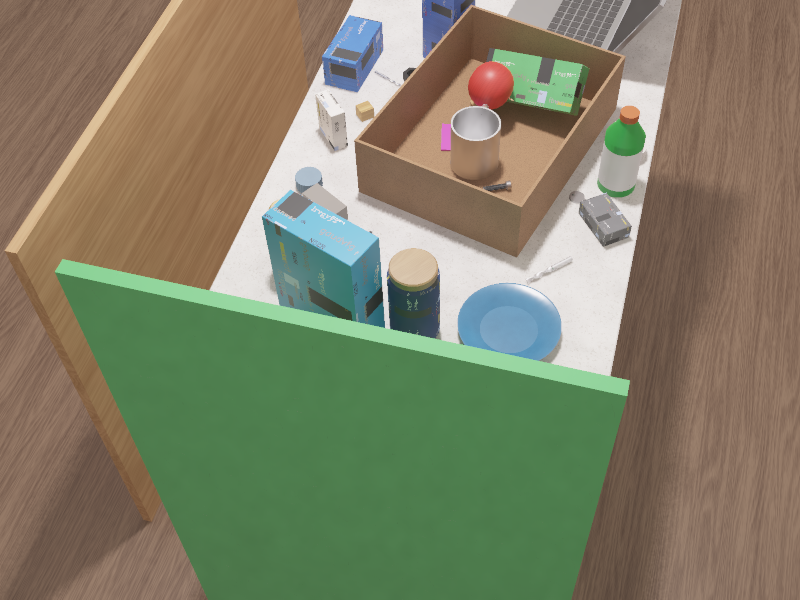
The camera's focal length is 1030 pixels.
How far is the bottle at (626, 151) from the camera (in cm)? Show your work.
Actual size ≈ 6.1 cm
Opposite edges: (603, 147), (641, 155)
Size in pixels = √((641 − 603)² + (155 − 147)²) = 39 px
Depth = focal length × actual size ÷ size in pixels = 1030 × 6.1 ÷ 39 = 161.1 cm
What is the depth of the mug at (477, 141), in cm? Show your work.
Actual size ≈ 7.9 cm
Opposite edges: (451, 140), (499, 142)
Size in pixels = √((499 − 451)² + (142 − 140)²) = 48 px
Depth = focal length × actual size ÷ size in pixels = 1030 × 7.9 ÷ 48 = 169.5 cm
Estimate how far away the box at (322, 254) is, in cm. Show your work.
Actual size ≈ 16.7 cm
Opposite edges: (267, 243), (380, 267)
Size in pixels = √((380 − 267)² + (267 − 243)²) = 116 px
Depth = focal length × actual size ÷ size in pixels = 1030 × 16.7 ÷ 116 = 148.3 cm
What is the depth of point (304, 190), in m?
1.750
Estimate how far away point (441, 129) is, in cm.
184.1
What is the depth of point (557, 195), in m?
1.734
